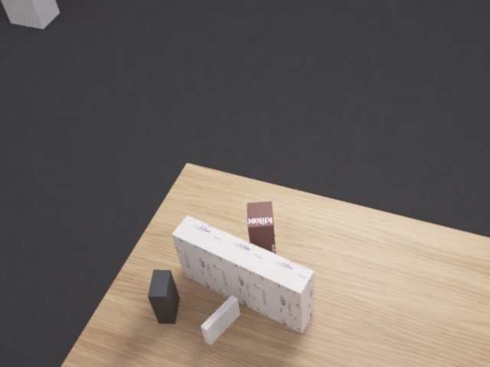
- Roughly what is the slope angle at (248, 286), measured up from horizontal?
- ~90°.
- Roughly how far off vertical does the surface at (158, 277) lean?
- ~90°.
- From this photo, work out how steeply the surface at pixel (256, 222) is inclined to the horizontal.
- ~1°.
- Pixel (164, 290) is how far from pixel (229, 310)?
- ~10 cm.
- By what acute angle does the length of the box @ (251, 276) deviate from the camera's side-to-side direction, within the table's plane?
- ~31°.
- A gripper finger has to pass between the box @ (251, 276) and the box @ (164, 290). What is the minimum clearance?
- ~4 cm.
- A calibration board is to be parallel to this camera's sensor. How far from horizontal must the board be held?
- ~41°.
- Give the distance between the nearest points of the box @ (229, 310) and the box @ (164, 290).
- ~6 cm.
